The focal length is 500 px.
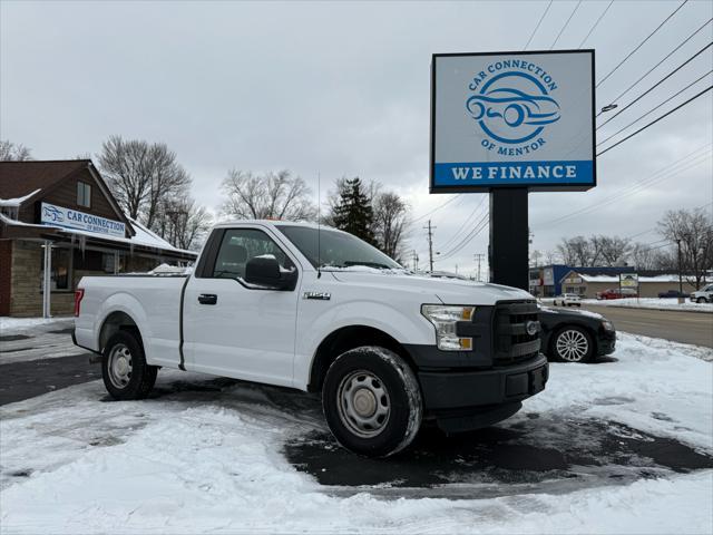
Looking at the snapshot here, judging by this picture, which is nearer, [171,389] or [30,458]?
[30,458]

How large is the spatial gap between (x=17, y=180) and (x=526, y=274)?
2238 cm

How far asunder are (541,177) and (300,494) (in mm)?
8552

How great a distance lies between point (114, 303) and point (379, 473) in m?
3.75

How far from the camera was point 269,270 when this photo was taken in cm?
409

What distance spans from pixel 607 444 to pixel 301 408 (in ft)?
9.56

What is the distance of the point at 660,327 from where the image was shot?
63.0ft

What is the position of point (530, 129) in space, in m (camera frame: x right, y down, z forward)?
(3.49, -2.76, 10.02)

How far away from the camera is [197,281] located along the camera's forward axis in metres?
5.01

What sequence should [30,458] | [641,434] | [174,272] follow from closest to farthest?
[30,458], [641,434], [174,272]

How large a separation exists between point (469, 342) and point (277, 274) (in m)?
1.64

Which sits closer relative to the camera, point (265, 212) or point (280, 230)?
point (280, 230)

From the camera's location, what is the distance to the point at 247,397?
5.64 m

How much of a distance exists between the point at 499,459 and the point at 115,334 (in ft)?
14.0

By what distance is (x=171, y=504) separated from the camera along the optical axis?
2.94 m

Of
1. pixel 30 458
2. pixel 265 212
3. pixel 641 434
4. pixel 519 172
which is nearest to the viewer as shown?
pixel 30 458

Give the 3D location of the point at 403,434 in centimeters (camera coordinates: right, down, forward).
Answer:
(34, 119, 356)

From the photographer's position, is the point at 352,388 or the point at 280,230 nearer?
the point at 352,388

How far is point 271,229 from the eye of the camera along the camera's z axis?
4.76 m

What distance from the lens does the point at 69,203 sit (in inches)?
901

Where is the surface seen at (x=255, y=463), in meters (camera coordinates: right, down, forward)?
(-0.72, 1.39, 3.56)

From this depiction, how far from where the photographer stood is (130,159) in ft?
173

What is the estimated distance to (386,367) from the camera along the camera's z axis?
12.0 feet
